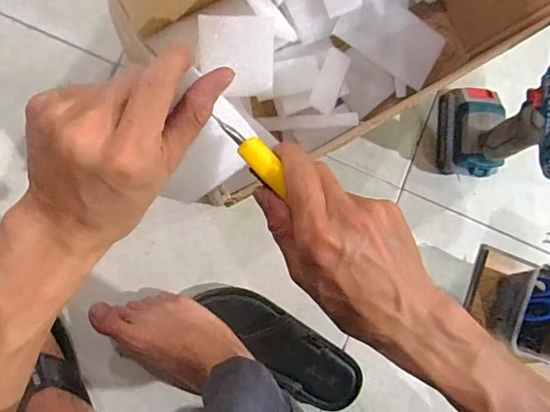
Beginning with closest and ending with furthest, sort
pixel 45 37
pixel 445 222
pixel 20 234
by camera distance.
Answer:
pixel 20 234, pixel 45 37, pixel 445 222

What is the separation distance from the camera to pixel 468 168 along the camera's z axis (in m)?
0.588

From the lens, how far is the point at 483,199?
0.638 meters

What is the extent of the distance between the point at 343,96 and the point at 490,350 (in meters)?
0.381

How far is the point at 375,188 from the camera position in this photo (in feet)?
1.996

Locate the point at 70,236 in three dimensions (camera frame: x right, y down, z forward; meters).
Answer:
(-0.111, 0.017, 0.241)

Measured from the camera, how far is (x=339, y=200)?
0.263 metres

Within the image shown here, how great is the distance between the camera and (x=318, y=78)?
54.0 cm

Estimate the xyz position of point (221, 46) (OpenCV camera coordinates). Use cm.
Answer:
(-5.7, -16.9, 47.7)

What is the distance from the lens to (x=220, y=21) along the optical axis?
0.468 metres

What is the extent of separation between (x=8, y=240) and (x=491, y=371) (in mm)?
287

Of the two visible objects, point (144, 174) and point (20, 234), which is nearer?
point (144, 174)

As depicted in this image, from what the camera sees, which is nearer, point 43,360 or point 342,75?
point 43,360

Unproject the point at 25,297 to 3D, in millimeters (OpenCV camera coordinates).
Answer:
(-134, 49, 238)

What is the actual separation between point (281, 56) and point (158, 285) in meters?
0.318

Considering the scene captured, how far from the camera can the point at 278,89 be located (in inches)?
20.93

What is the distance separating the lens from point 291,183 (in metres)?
0.263

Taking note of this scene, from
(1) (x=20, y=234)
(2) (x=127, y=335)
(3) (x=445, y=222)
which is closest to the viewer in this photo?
(1) (x=20, y=234)

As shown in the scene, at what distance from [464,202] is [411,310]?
1.371 feet

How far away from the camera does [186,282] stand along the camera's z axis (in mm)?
558

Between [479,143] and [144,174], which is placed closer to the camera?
[144,174]

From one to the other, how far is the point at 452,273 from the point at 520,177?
0.545 feet

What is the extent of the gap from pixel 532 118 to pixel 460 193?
17.3 cm
